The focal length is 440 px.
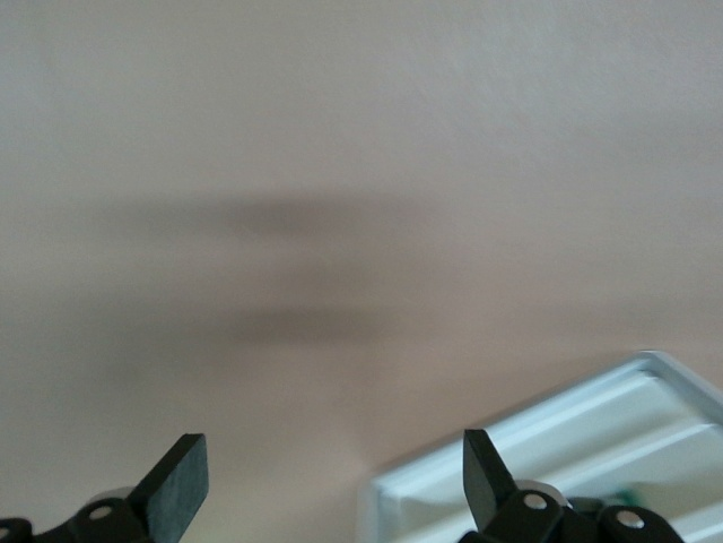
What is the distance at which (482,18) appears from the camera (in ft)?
0.98

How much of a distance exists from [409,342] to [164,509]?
0.28 metres

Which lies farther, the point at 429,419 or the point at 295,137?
the point at 429,419

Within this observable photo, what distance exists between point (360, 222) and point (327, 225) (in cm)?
2.7

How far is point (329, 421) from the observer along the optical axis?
0.41 meters

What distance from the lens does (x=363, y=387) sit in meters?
0.40

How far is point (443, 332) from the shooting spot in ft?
1.23

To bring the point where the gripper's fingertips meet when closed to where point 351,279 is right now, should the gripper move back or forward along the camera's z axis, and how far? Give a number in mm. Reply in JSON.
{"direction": "forward", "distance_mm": 200}

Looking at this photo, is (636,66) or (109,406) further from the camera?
(109,406)

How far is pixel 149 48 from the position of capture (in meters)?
0.32

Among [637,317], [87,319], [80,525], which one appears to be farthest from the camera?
[87,319]

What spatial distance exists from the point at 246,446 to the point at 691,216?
1.417 feet

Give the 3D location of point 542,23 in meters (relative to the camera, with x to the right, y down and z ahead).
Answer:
(0.123, -0.175, 0.299)

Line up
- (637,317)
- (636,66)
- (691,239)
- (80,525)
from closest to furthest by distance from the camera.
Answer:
(80,525) → (636,66) → (691,239) → (637,317)

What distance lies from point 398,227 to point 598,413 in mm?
230

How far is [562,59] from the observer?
30.6 centimetres

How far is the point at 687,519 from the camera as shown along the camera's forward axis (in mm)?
245

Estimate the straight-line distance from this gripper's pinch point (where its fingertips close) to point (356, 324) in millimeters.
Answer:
213

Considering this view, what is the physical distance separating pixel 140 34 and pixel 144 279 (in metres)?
0.19

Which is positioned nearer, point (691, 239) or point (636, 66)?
point (636, 66)

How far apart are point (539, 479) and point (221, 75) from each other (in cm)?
42.4

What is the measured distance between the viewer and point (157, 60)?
1.042 feet

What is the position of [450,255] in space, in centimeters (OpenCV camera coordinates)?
(6.9, -1.7, 35.3)

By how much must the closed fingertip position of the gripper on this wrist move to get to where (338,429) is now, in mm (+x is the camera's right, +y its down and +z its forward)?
(-15, 82, 247)

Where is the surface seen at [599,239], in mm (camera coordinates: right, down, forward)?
(185, -29, 344)

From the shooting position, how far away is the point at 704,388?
0.31 m

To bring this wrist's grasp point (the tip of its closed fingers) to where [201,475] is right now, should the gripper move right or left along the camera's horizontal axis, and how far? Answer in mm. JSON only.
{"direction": "left", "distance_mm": 45}
